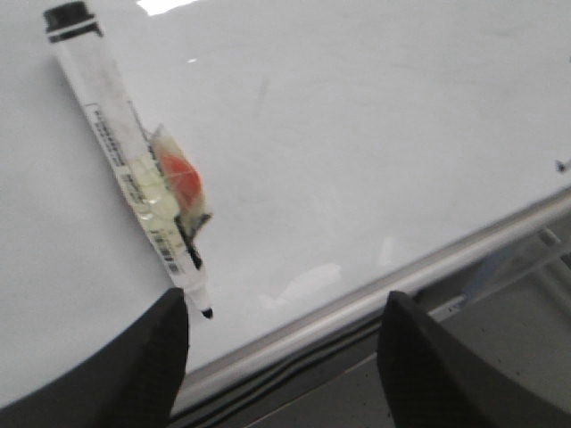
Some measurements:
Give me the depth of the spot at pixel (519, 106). Around 24 centimetres.
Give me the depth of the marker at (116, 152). Around 17 centimetres.
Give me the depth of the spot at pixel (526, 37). Around 23 centimetres.
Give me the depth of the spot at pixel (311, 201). Around 22 centimetres.
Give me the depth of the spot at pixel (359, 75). Around 20 centimetres.
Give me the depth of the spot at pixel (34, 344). Around 20 centimetres.
